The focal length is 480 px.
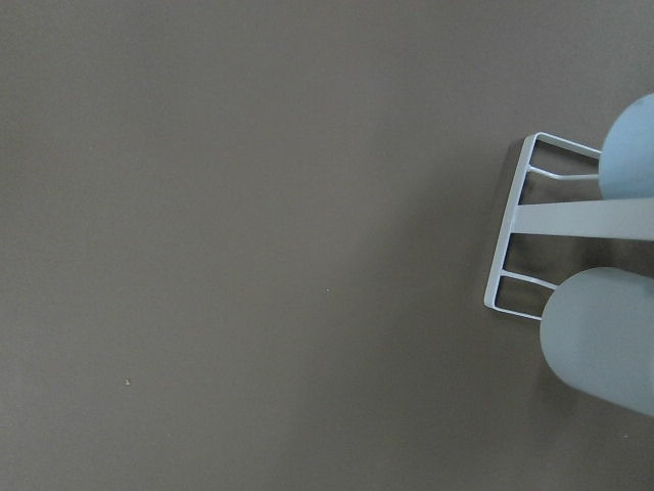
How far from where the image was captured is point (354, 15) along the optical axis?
297 millimetres
